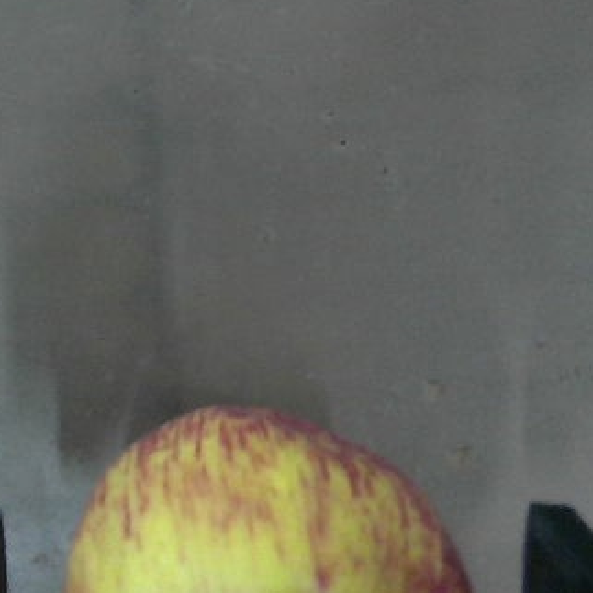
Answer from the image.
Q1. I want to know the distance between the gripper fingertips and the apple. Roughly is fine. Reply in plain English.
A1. 2 inches, roughly.

